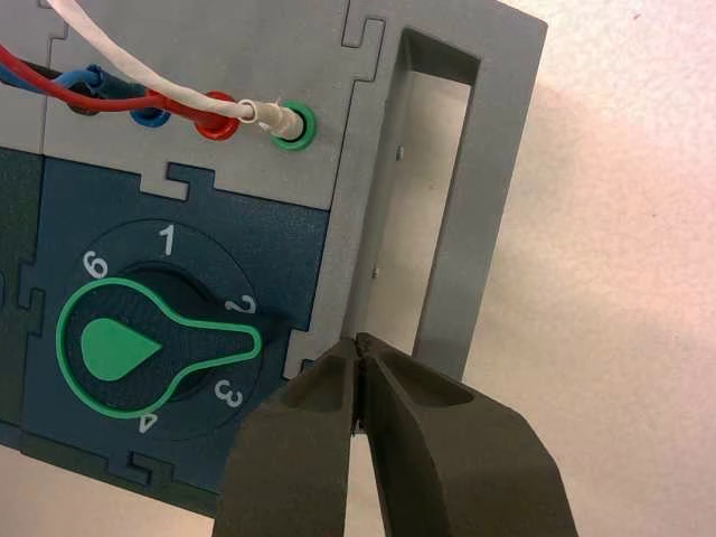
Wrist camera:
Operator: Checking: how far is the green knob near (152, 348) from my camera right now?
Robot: Roughly 134 millimeters.
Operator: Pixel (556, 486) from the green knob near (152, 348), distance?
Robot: Roughly 109 millimeters.
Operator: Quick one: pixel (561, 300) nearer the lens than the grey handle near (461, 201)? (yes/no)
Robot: No.
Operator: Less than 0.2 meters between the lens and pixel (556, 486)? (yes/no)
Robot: Yes.
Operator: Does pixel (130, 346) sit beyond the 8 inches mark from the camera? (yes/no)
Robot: No.
